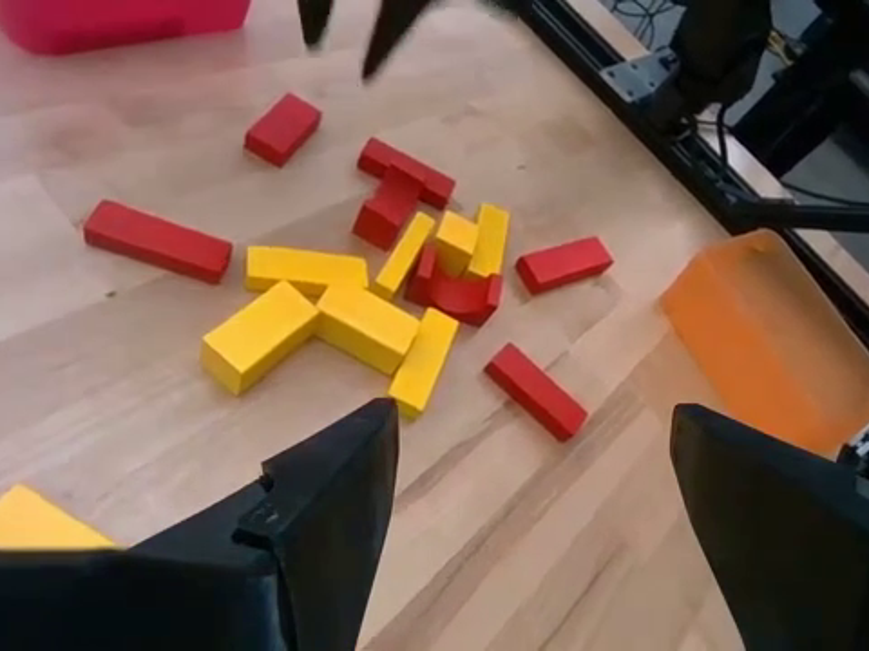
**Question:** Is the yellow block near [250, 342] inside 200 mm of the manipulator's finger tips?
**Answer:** No.

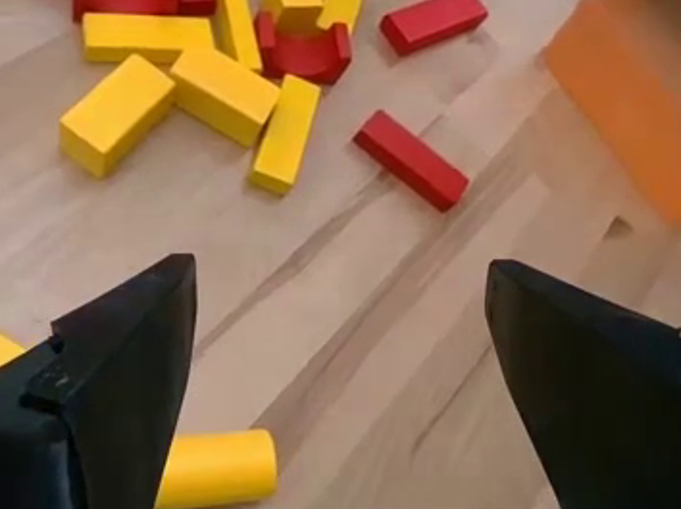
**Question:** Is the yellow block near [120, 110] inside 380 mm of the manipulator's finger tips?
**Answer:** Yes.

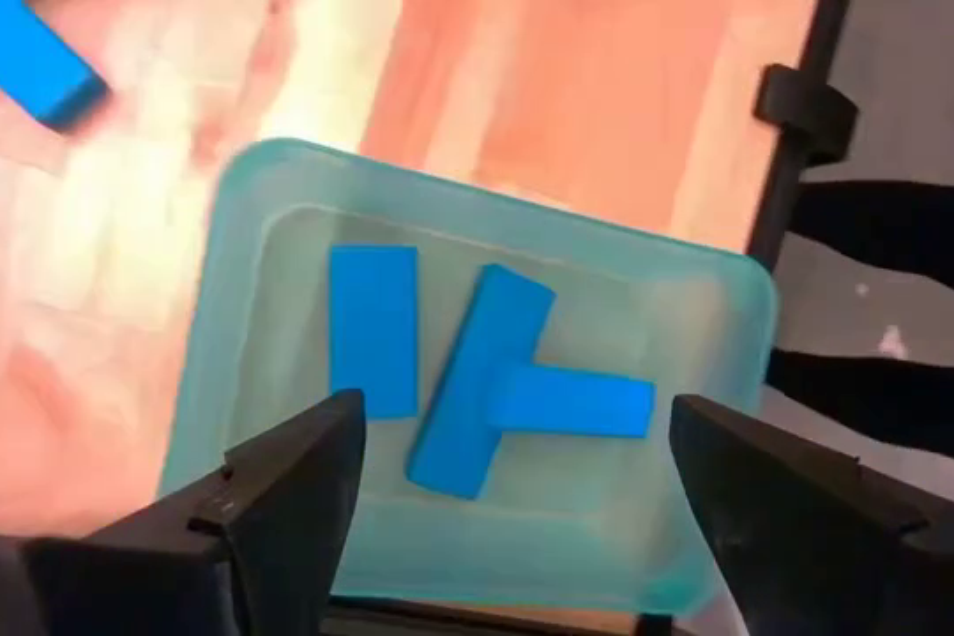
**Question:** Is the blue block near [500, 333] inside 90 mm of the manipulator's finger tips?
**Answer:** No.

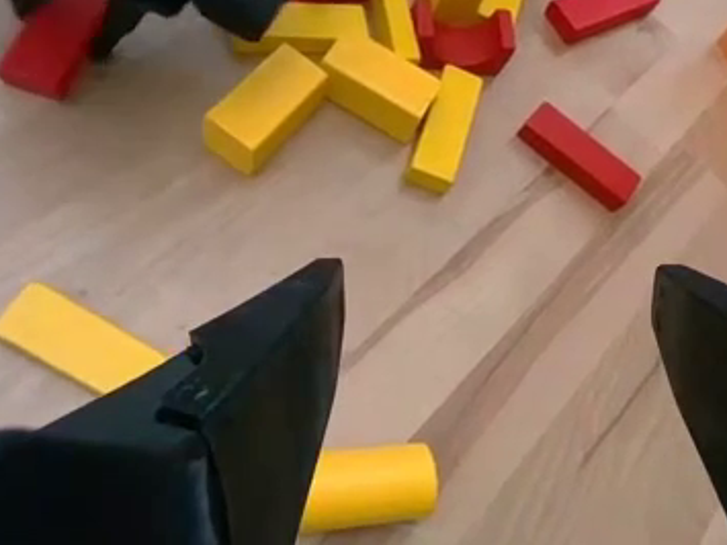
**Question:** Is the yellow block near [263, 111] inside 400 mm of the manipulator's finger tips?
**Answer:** Yes.

